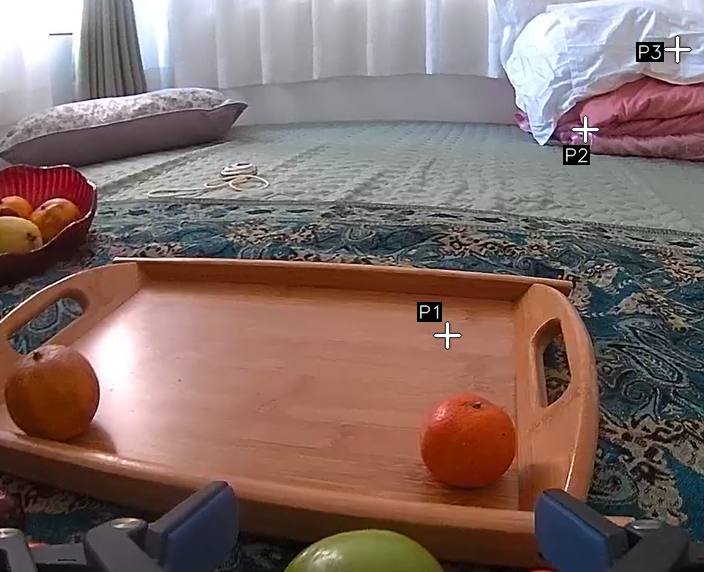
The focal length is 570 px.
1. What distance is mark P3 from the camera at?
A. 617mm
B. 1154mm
B
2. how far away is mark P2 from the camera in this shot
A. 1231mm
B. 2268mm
A
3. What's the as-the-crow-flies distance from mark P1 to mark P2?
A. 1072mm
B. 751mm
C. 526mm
A
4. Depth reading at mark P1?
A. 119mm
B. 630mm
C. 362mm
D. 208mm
C
